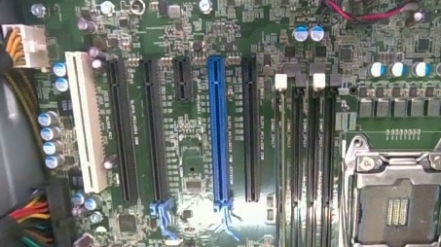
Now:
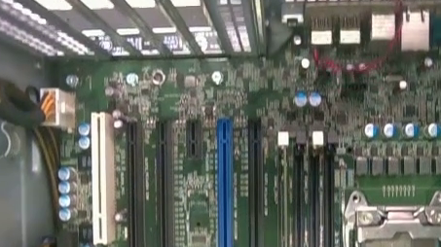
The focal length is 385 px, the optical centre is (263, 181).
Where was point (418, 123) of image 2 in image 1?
[430, 59]
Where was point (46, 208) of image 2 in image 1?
[31, 155]
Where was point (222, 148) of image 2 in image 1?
[214, 90]
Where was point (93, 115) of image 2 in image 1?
[68, 54]
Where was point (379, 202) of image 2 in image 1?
[381, 146]
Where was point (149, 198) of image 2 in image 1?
[139, 143]
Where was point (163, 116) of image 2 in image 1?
[146, 53]
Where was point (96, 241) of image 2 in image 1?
[88, 190]
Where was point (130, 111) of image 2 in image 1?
[109, 46]
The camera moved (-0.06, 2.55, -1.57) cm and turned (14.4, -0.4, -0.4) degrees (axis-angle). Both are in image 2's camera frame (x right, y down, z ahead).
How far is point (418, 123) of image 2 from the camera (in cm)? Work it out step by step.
In image 1: (430, 59)
Lens distortion: small
Without the rotation = (430, 59) rotated by (-14.4, 0.4, 0.4) degrees = (426, 160)
Disparity in y = 160 - 123 = 37 px
Pixels from centre = 160 - 181 = -21 px
Depth = (focal length · move down - pixels from centre · move ahead) / disparity = (385 · 2.55 - (-21) · (-1.57)) / 37 = (981.75 - 32.97) / 37 = 948.78 / 37 = 25.6 cm
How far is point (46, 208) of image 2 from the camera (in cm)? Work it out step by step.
In image 1: (31, 155)
Lens distortion: small
Without the rotation = (31, 155) rotated by (-14.4, 0.4, 0.4) degrees = (31, 251)
Disparity in y = 251 - 208 = 43 px
Pixels from centre = 251 - 181 = 70 px
Depth = (focal length · move down - pixels from centre · move ahead) / disparity = (385 · 2.55 - 70 · (-1.57)) / 43 = (981.75 - (-109.9)) / 43 = 1091.65 / 43 = 25.4 cm
